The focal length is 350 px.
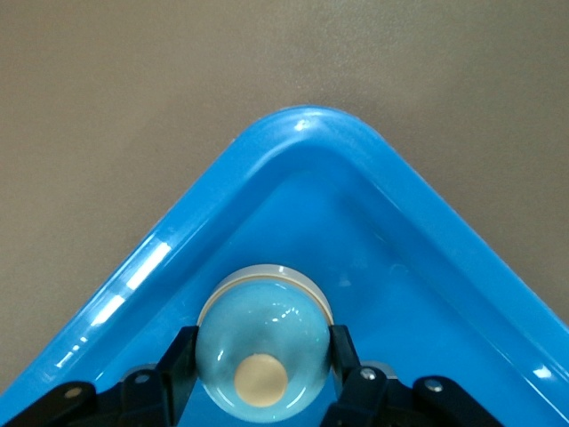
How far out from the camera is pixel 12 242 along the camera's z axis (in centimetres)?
16.5

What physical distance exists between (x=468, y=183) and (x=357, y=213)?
2.15 inches

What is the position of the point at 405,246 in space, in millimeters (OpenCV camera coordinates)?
(53, 14, 151)

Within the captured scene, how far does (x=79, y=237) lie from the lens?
165 millimetres

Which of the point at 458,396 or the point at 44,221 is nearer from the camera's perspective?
the point at 458,396

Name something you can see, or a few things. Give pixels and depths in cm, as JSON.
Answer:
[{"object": "blue tray", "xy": [293, 124], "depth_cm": 12.4}, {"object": "pale blue bell", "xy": [262, 342], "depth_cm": 12.9}]

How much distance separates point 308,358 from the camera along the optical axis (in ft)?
0.43

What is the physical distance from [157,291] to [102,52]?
11.0 cm

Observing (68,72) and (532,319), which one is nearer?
(532,319)

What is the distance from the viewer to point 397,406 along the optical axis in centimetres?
10.3

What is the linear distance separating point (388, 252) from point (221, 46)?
120mm

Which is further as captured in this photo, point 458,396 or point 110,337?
point 110,337

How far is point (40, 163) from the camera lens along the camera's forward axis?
0.16m

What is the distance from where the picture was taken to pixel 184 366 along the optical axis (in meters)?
0.13

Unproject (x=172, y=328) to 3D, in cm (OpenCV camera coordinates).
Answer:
(-5.5, 5.5, 16.6)

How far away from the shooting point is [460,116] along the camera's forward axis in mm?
156

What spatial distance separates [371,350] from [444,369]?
38 millimetres

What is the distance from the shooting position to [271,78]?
155 mm
